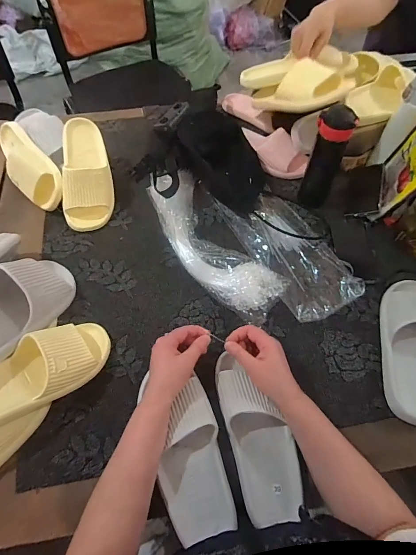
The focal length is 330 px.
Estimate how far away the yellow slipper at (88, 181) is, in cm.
73.0
